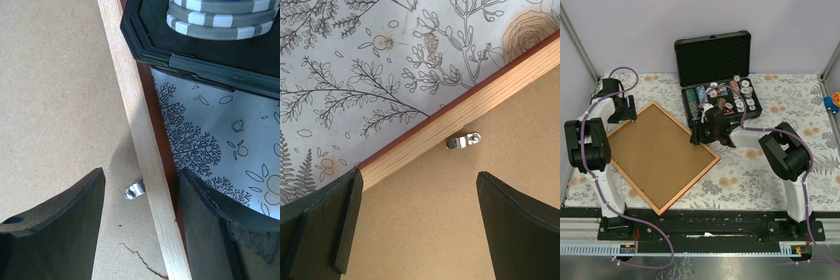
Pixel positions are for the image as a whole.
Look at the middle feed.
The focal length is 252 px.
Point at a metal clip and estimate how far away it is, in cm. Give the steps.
Position in the image: (464, 140)
Edges: (445, 145), (481, 137)
Size in pixels = √((481 − 445)² + (145 − 137)²) = 37 px
Physical size ≈ 2.5 cm
Distance = focal length × physical size ÷ size in pixels = 252 × 2.5 ÷ 37 = 17.0 cm
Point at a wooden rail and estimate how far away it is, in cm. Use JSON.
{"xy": [501, 87], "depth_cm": 14.9}
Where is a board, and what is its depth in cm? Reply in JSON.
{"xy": [553, 134], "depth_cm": 17.3}
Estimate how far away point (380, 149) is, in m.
0.18
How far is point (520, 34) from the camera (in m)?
0.16
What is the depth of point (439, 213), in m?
0.19
